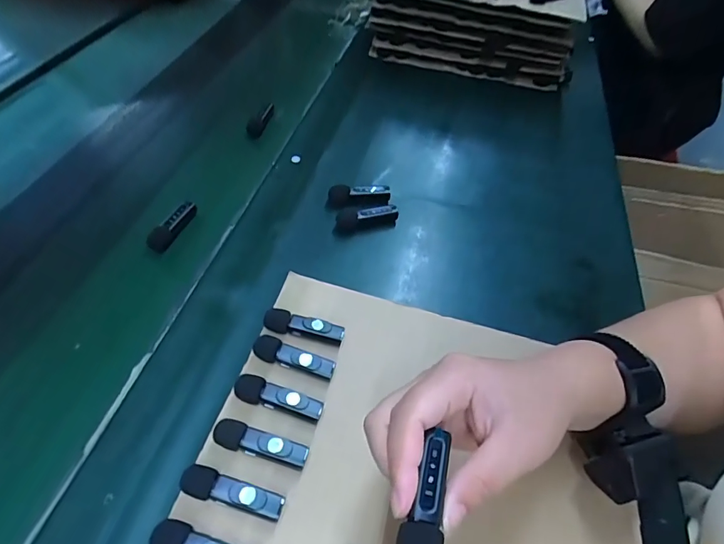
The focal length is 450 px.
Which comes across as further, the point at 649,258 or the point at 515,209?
the point at 649,258

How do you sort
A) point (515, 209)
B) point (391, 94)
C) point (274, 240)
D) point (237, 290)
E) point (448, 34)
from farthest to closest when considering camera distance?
point (391, 94) > point (448, 34) > point (515, 209) > point (274, 240) > point (237, 290)

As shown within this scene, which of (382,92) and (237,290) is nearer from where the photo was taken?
(237,290)

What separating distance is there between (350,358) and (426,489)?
0.156m

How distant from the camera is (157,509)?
0.287 metres

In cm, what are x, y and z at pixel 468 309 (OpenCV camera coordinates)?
(9.8, 3.4, 40.8)

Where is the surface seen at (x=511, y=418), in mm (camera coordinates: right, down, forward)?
(76, 75, 229)

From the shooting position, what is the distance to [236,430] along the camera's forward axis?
30.6cm

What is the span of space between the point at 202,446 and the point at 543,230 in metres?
0.403

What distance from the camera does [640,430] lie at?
289mm

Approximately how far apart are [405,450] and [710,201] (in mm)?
749

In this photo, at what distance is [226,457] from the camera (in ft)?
0.976

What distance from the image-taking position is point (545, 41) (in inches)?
23.94

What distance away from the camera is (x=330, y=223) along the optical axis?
1.527 ft

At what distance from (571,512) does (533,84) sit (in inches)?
22.84

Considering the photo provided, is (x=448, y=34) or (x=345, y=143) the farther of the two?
(x=448, y=34)

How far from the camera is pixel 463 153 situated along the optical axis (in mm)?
585

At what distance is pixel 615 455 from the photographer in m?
0.278

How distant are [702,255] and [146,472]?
0.851 m

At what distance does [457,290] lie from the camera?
16.60 inches

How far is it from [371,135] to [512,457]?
0.487 meters

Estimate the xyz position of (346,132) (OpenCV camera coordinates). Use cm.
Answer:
(-2.1, -18.8, 60.2)

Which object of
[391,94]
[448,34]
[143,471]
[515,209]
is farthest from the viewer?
[391,94]
